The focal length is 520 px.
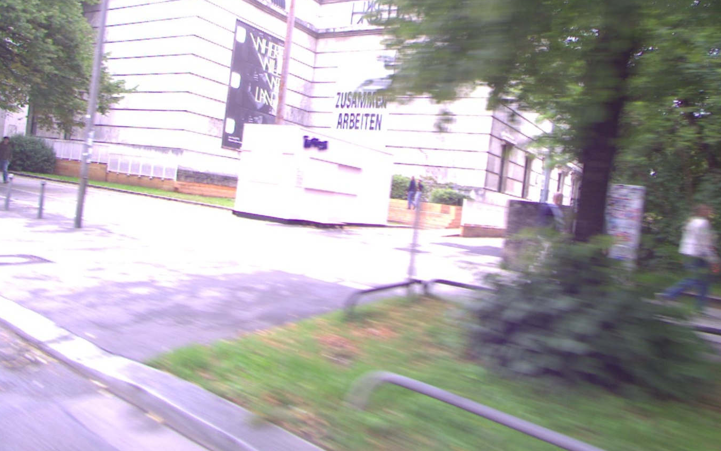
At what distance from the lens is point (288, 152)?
17454 mm

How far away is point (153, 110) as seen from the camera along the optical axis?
3386 centimetres

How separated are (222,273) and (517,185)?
31.8 m

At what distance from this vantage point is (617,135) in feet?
14.3

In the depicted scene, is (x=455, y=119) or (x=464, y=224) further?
(x=464, y=224)

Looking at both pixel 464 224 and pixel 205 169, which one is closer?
pixel 464 224

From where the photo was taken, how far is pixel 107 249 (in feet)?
30.2

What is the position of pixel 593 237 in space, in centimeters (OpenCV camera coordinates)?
(206, 10, 445)

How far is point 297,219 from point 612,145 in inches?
557

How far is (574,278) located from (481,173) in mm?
28453

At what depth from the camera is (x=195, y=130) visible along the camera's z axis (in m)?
32.7

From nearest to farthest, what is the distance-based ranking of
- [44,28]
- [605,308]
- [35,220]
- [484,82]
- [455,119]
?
[484,82], [605,308], [455,119], [35,220], [44,28]

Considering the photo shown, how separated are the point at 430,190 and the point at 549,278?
29582mm

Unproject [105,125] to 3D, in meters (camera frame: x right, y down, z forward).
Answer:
(-16.98, -6.47, 36.87)

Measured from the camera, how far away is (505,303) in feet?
14.7

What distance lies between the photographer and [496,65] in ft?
8.85

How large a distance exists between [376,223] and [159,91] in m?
19.4

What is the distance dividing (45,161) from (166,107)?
8608mm

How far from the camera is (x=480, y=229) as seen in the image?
23556mm

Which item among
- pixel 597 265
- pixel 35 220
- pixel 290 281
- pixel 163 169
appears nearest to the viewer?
pixel 597 265

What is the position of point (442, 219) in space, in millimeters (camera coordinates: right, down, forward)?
(3904, -285, 24366)

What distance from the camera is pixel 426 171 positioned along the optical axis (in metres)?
34.3

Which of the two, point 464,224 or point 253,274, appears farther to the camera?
point 464,224
